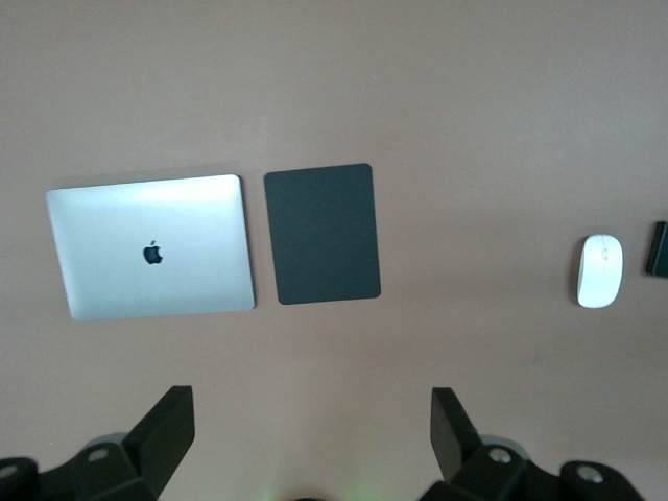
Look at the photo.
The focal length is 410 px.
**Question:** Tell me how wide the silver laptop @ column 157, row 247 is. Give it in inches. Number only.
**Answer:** 8.2

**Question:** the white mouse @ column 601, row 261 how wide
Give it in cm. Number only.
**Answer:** 6.2

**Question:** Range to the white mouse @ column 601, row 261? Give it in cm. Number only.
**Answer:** 59.7

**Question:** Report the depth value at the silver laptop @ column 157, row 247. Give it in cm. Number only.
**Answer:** 62.6

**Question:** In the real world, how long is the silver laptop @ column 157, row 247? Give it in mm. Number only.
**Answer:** 305

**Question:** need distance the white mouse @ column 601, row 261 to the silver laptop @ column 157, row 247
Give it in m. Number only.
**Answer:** 0.674

